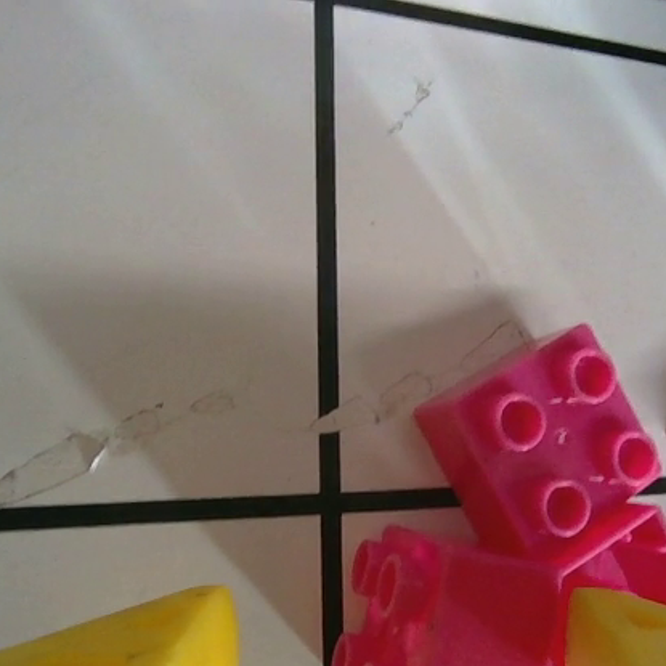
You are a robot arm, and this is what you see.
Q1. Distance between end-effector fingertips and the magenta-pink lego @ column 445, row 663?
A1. 1.0 cm

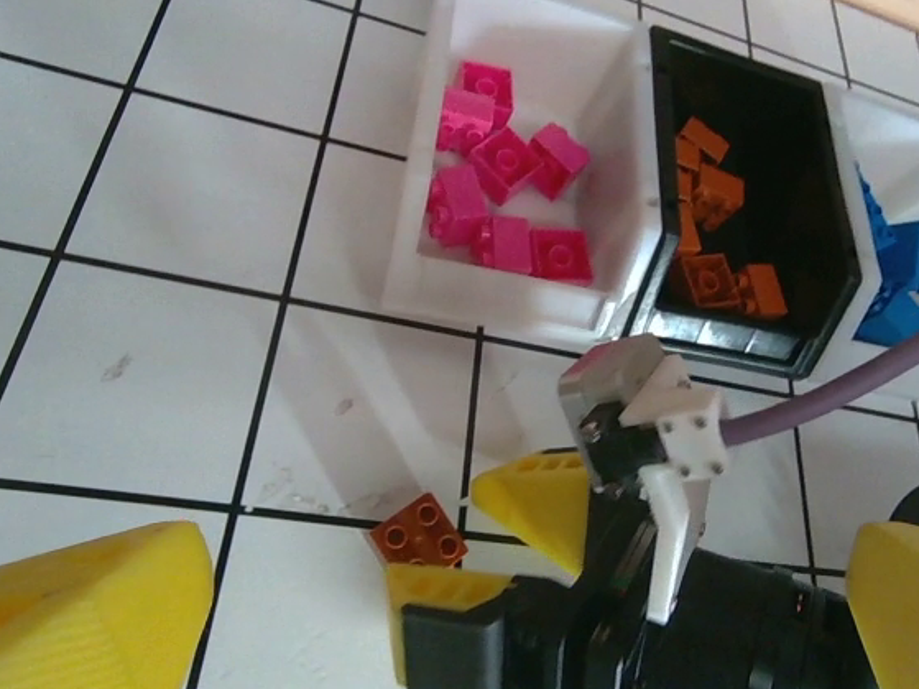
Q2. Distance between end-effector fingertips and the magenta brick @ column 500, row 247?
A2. 24.7 cm

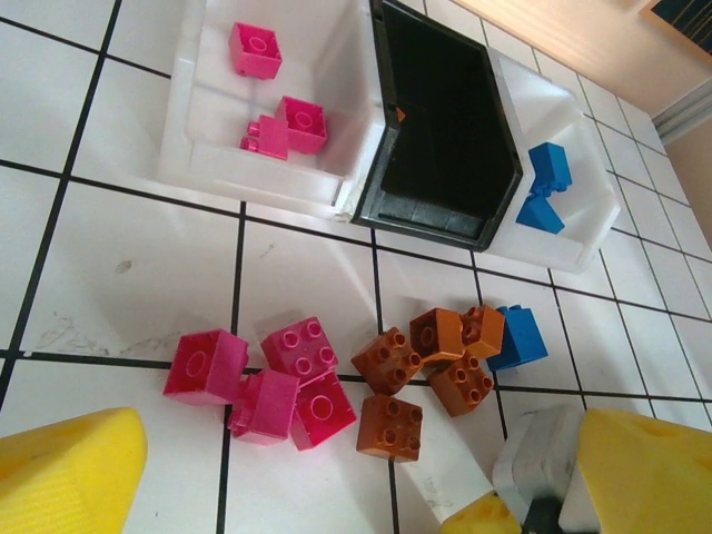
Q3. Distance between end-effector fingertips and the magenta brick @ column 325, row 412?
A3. 15.1 cm

